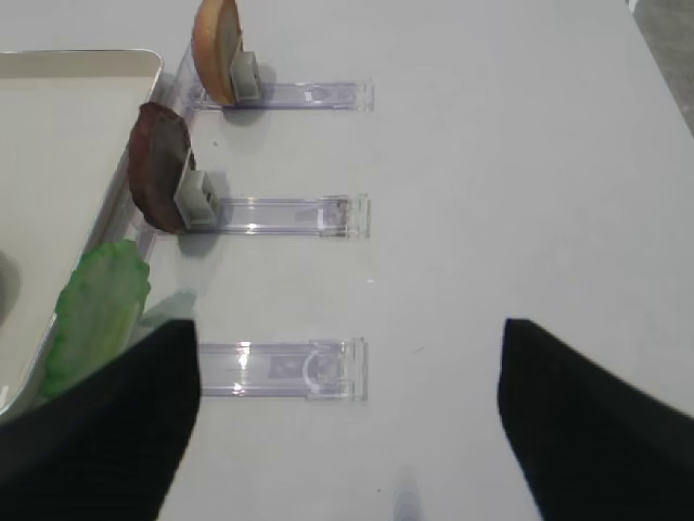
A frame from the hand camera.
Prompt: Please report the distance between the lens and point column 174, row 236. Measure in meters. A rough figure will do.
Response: 0.41 m from the camera.

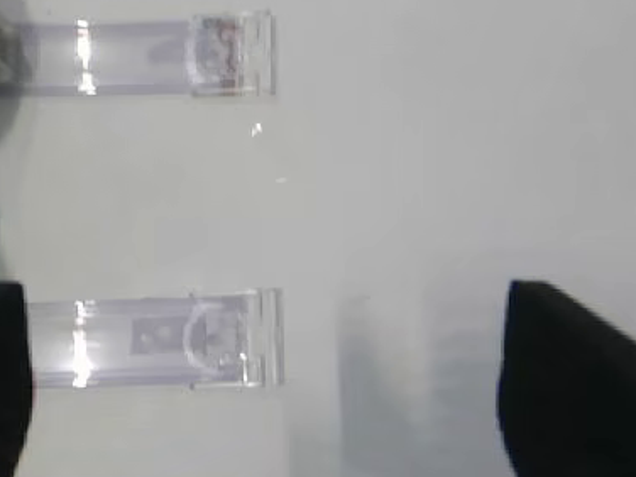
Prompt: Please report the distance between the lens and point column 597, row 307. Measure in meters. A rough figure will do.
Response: 0.36 m from the camera.

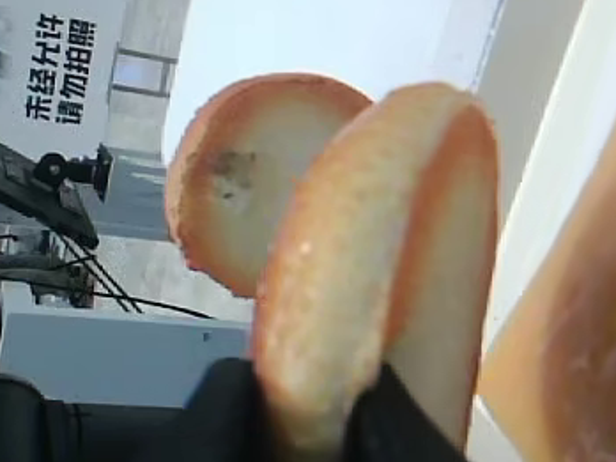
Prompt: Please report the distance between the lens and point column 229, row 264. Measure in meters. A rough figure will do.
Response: 0.34 m from the camera.

